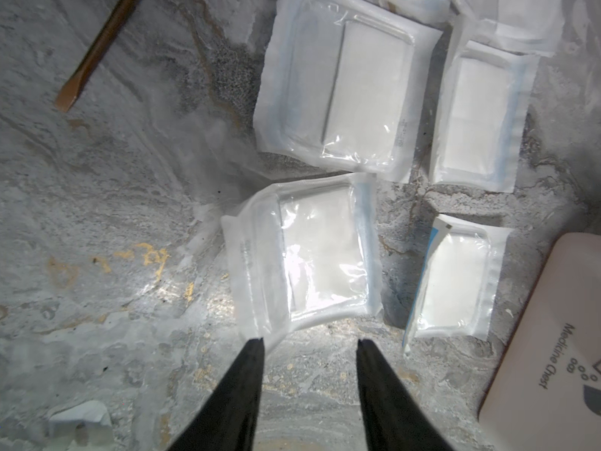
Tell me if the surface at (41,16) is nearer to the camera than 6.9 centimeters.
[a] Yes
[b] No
[b] No
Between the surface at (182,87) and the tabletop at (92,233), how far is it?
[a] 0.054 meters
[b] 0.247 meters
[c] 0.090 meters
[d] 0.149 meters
[c] 0.090 meters
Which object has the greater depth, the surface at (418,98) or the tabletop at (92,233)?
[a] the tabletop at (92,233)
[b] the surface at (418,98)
[b] the surface at (418,98)
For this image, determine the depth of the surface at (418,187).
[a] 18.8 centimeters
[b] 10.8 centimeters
[a] 18.8 centimeters
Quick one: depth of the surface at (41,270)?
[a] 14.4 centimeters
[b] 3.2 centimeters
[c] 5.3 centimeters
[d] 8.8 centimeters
[a] 14.4 centimeters
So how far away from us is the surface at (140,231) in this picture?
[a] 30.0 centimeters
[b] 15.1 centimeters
[b] 15.1 centimeters
